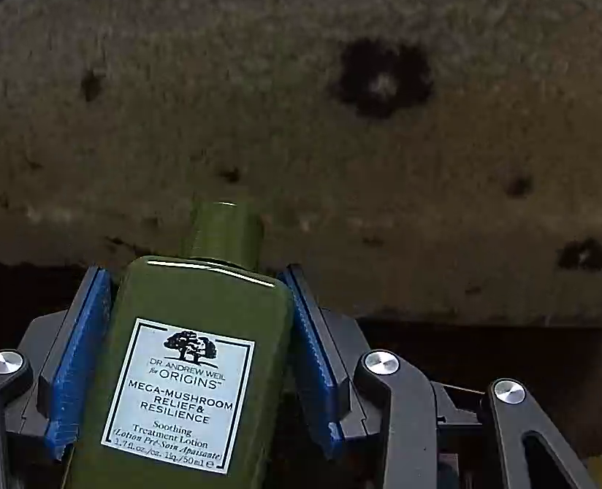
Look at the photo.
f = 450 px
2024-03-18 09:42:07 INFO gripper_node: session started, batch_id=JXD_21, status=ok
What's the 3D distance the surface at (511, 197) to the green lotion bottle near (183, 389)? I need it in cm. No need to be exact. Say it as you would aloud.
Twelve centimetres.
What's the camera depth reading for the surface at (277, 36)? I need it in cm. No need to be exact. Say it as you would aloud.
Twelve centimetres.
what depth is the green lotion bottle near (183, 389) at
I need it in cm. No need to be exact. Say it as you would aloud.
Nine centimetres.
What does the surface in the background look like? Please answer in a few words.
Brown with dark spots
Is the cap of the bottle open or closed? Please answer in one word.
Closed
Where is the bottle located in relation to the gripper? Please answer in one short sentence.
The bottle is between the two jaws of the gripper.
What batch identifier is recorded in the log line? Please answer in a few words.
JXD_21
